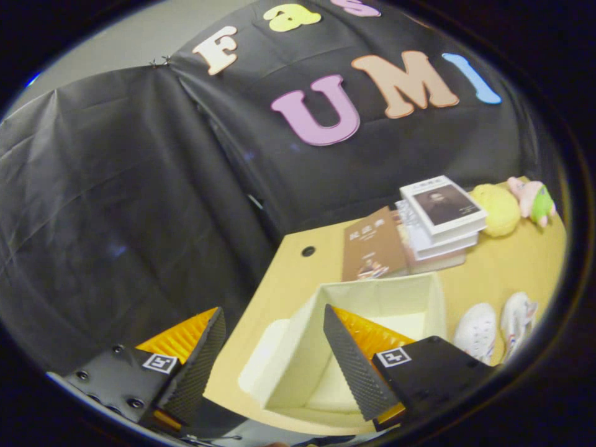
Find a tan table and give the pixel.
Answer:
(499, 274)

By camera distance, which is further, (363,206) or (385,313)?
(363,206)

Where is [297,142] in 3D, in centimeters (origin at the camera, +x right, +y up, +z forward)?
(0.6, 40.0, 81.5)

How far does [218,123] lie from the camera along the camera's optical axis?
0.759m

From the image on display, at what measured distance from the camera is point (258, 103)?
73.2cm

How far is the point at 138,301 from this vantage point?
43.6cm

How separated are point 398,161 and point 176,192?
868mm

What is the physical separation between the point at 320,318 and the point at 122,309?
57.0 centimetres

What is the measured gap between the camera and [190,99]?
655 millimetres

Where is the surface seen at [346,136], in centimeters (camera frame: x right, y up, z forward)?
(20.7, 40.4, 74.8)

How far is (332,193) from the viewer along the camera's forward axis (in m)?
0.908

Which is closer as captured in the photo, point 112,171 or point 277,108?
point 112,171

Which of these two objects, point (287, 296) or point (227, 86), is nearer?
point (287, 296)

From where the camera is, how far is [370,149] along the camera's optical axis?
0.751 meters

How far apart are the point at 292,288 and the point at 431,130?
86.2 cm

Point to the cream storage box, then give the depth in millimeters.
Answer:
[369,298], 323 millimeters

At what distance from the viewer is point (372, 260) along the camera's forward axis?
1.570 feet

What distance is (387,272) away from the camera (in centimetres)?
40.7

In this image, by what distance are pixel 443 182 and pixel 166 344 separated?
749 mm
